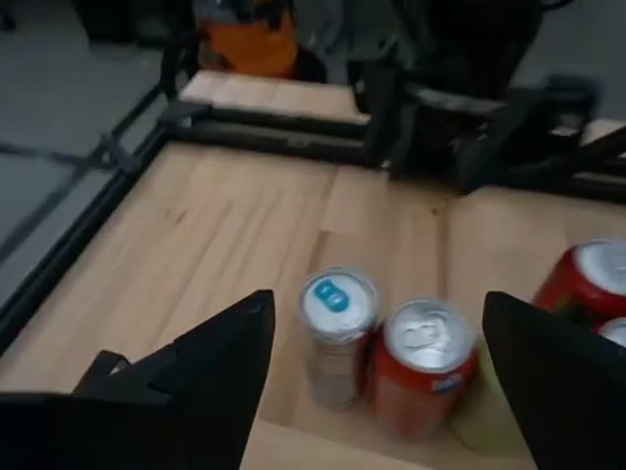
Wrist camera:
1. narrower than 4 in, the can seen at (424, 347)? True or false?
True.
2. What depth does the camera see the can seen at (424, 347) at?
10 in.
